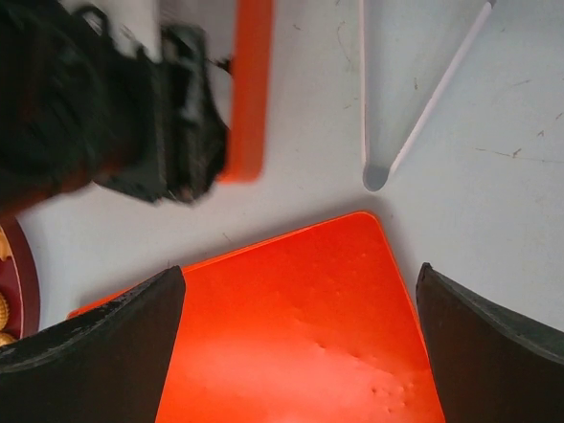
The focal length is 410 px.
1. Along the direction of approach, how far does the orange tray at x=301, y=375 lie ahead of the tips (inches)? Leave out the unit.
1.7
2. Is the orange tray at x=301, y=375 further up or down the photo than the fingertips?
down
